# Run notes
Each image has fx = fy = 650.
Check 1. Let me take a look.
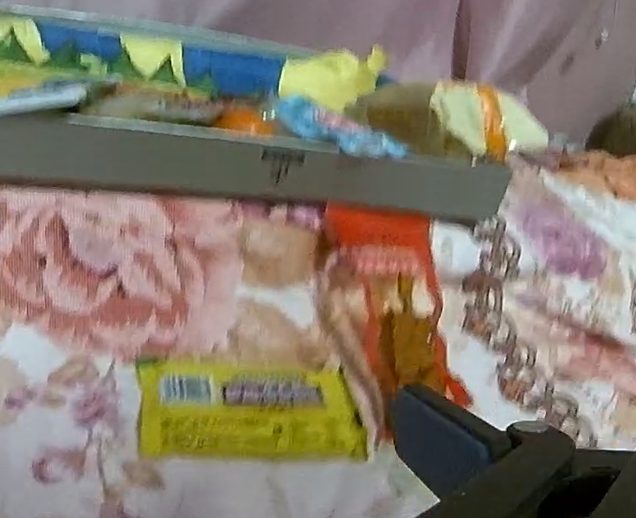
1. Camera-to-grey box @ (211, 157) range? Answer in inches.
Close to 12.7 inches.
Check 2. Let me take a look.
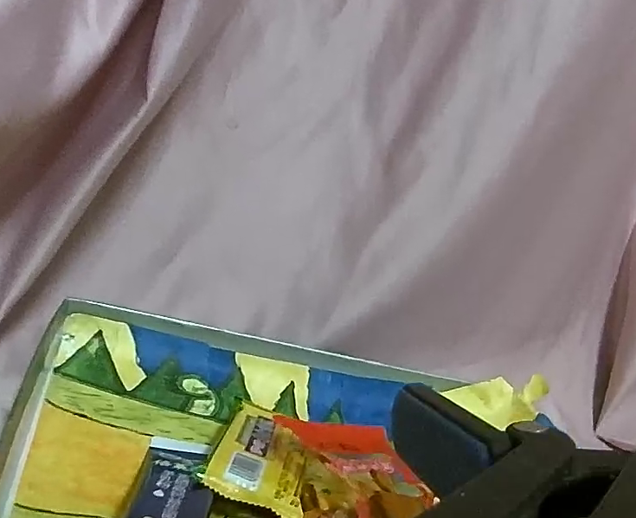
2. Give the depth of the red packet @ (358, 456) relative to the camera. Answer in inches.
Estimated at 13.4 inches.
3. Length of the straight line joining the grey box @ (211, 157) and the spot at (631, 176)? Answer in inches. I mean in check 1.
It comes to 27.7 inches.
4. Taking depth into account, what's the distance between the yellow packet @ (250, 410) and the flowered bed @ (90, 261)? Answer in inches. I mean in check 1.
It's about 4.4 inches.
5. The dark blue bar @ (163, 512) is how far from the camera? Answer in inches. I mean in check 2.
It's 10.3 inches away.
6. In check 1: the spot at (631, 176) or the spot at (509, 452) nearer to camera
The spot at (509, 452) is nearer the lens.
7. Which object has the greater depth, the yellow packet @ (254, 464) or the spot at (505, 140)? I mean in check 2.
The spot at (505, 140) is the farther one.
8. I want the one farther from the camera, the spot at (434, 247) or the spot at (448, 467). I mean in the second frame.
The more distant is the spot at (434, 247).
